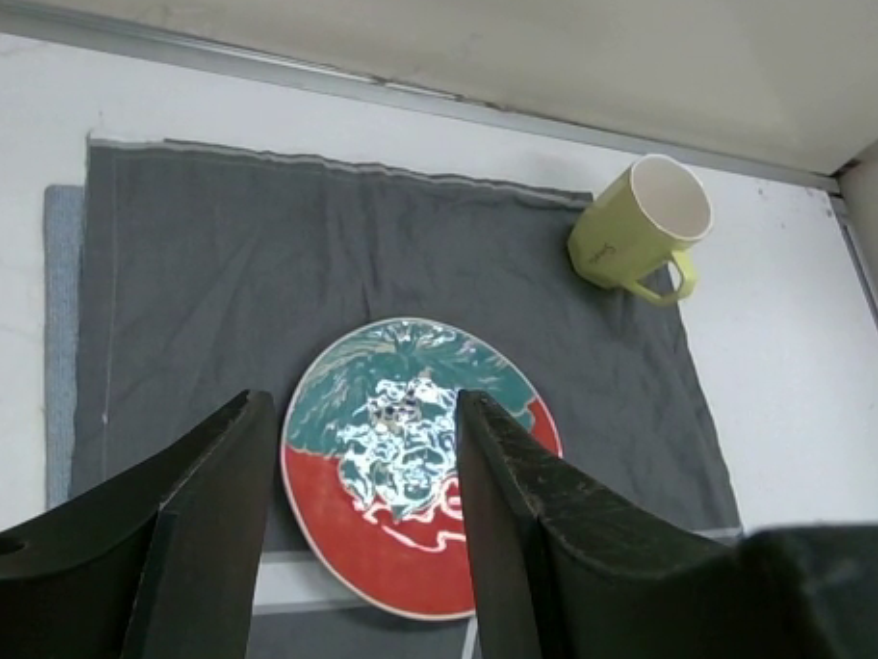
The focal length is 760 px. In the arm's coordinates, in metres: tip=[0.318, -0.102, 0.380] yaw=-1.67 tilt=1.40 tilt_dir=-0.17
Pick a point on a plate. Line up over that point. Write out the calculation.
Plate: pixel (370, 446)
Where the gripper would land: (169, 619)
Gap right in the image ≈ 0.125 m
Gap up in the image ≈ 0.120 m
Image right, in the arm's axes = (cos(yaw), sin(yaw)) = (cos(-1.67), sin(-1.67)) = (-0.099, -0.995)
Image up, in the arm's axes = (-sin(yaw), cos(yaw)) = (0.995, -0.099)
Move = gap right × image right + gap up × image up = 0.125 × (-0.099, -0.995) + 0.120 × (0.995, -0.099) = (0.107, -0.136) m
New position = tip + move = (0.318, -0.102) + (0.107, -0.136) = (0.425, -0.238) m
Distance to move = √(0.107² + (-0.136)²) = 0.173 m
Lined up before moving (within 0.02 m)? 0.173 ≥ 0.02, so no
